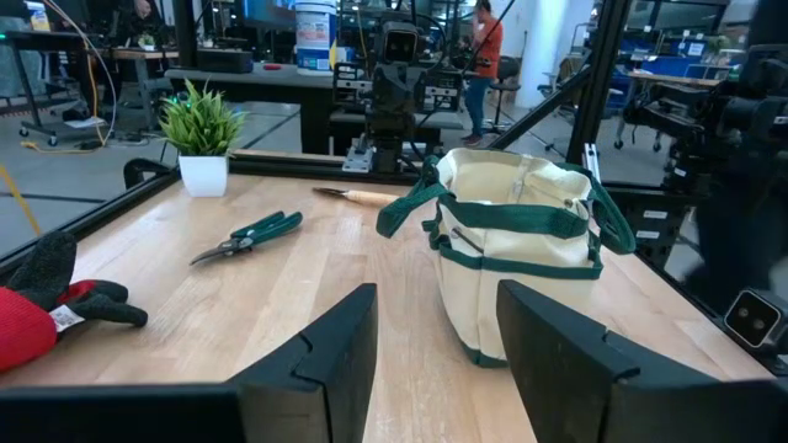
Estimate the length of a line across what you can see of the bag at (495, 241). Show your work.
Physical size ≈ 17.1 cm
Edges: (440, 282), (589, 173)
Apparent size = sqrt((589 - 440)^2 + (282 - 173)^2) = 185 px
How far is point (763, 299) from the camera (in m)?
0.373
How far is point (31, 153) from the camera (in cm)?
374.1
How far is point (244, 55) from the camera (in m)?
1.089
